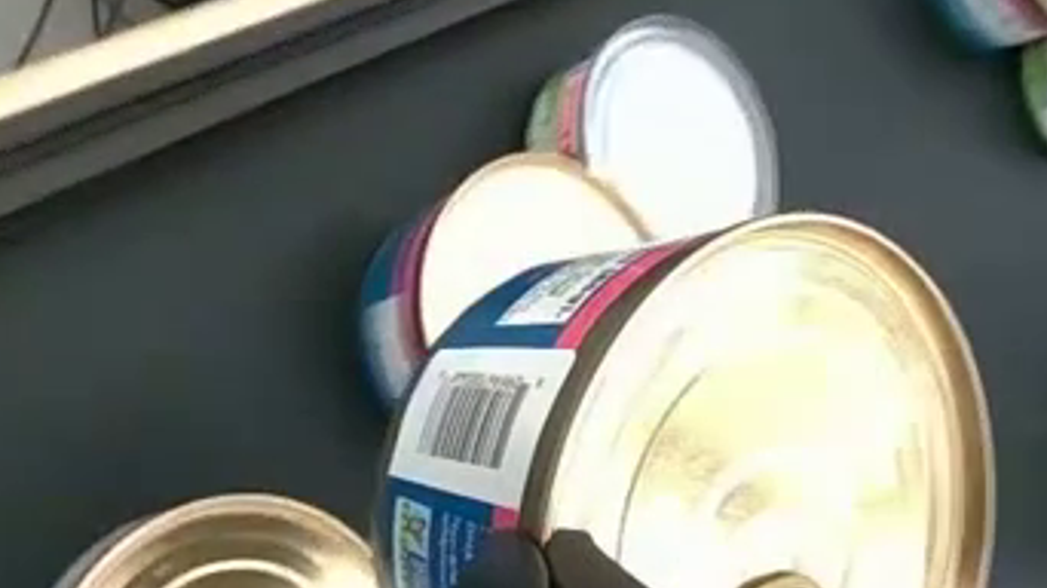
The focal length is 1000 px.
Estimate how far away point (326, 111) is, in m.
0.289
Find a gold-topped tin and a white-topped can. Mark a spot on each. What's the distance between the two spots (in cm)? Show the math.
Gold-topped tin: at (702, 396), depth ≈ 12.4 cm
White-topped can: at (650, 108), depth ≈ 31.4 cm
Offset across the image ≈ 10.2 cm
Depth offset = 31.4 - 12.4 = 19.0 cm
Straight-line distance = √(offset across the image² + depth offset²) = √(10.2² + 19.0²) = 21.6 cm
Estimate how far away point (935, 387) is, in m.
0.142
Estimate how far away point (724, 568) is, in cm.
12.9
